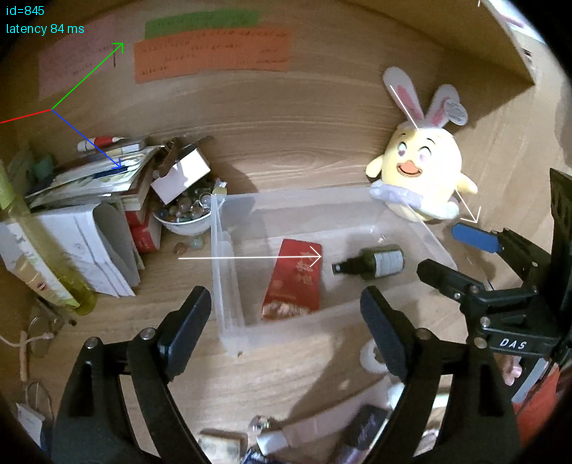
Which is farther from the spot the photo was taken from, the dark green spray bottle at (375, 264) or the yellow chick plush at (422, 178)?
The yellow chick plush.
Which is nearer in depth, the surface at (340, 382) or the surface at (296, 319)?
The surface at (296, 319).
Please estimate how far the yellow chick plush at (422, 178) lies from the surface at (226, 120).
12.2 in.
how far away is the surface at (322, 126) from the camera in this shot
12.9 in.
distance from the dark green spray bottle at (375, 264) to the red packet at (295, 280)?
3.7 in.
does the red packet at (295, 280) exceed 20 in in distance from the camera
Nope.
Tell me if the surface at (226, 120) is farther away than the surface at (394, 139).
Nope.
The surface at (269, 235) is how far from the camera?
12.0 in.
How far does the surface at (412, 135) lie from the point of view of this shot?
11.5 in.
